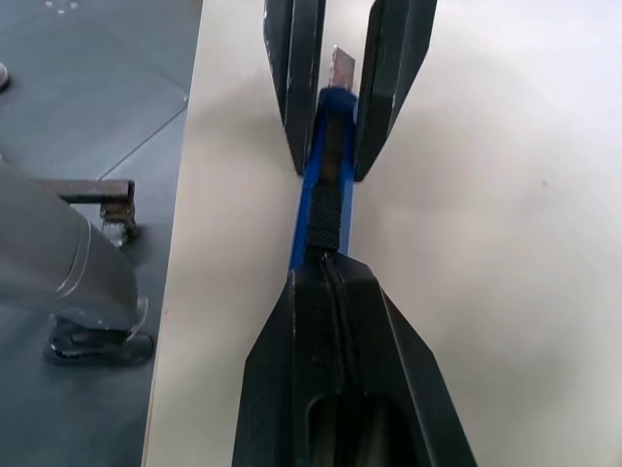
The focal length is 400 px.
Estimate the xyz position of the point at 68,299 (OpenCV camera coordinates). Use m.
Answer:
(-0.210, 0.058, 0.339)

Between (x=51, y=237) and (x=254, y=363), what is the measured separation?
1.004 feet

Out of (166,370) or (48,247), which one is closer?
(166,370)

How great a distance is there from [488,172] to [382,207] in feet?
0.148

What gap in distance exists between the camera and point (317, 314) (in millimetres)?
67

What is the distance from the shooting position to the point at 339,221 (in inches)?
4.07

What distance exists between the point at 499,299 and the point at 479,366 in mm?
22

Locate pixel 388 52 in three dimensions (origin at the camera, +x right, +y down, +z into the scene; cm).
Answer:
(1.9, -4.5, 9.8)

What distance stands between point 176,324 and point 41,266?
26.2 cm

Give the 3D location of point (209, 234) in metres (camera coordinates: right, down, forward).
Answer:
(-0.028, 0.000, 0.110)

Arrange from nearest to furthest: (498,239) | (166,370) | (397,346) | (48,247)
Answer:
(397,346) < (166,370) < (498,239) < (48,247)

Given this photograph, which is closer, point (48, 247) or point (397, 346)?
point (397, 346)

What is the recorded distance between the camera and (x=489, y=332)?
0.111 m

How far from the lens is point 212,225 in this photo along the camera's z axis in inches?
4.37

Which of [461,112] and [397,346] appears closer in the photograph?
[397,346]

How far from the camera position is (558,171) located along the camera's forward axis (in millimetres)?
144

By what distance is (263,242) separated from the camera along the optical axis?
0.364 ft

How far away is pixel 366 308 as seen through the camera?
0.067 m

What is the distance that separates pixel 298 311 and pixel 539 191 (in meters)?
0.112

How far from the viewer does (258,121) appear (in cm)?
12.6

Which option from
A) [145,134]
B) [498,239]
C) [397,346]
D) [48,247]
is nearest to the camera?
[397,346]

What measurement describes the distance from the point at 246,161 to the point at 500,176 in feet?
0.284

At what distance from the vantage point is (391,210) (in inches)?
4.71
